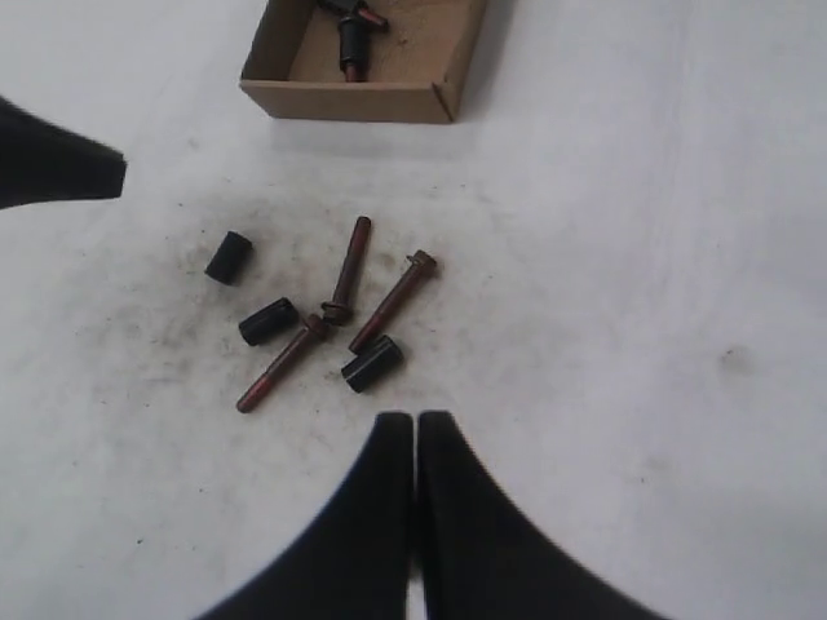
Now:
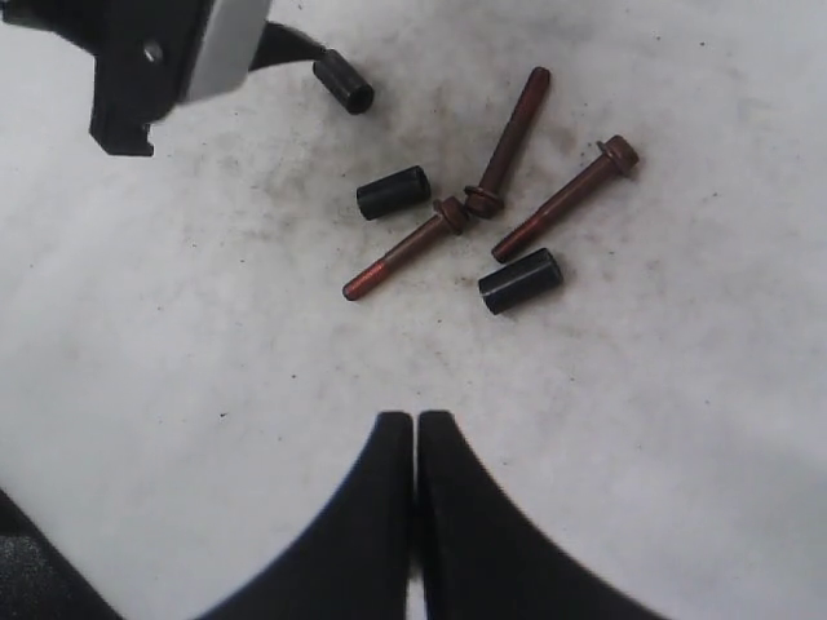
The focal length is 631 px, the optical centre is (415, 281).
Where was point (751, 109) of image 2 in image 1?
[500, 220]
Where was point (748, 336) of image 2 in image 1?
[531, 366]
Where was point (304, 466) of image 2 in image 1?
[218, 567]
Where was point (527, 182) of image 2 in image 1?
[367, 294]
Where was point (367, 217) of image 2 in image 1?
[251, 344]
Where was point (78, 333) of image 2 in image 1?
out of view
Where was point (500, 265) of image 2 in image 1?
[356, 355]
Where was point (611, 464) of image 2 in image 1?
hidden
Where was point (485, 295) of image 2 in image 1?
[348, 379]
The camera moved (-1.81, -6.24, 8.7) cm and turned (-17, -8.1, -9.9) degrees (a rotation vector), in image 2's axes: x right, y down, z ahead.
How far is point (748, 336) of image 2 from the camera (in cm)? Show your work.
Match in image 1: (531, 366)
Lens distortion: small
Corrected for the turn = (531, 366) rotated by (17, 8.1, 9.9) degrees = (626, 205)
Shift in y = 205 - 336 = -131 px
Pixels from centre = 205 - 281 = -76 px
Depth = (focal length * move down - pixels from centre * move ahead) / shift = (631 * (-6.24) - (-76) * 8.7) / (-131) = (-3937.44 - (-661.2)) / (-131) = -3276.24 / (-131) = 25.0 cm
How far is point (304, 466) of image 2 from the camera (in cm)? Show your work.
Match in image 1: (218, 567)
Lens distortion: small
Corrected for the turn = (218, 567) rotated by (17, 8.1, 9.9) degrees = (298, 332)
Shift in y = 332 - 466 = -134 px
Pixels from centre = 332 - 281 = 51 px
Depth = (focal length * move down - pixels from centre * move ahead) / shift = (631 * (-6.24) - 51 * 8.7) / (-134) = (-3937.44 - 443.7) / (-134) = -4381.14 / (-134) = 32.7 cm
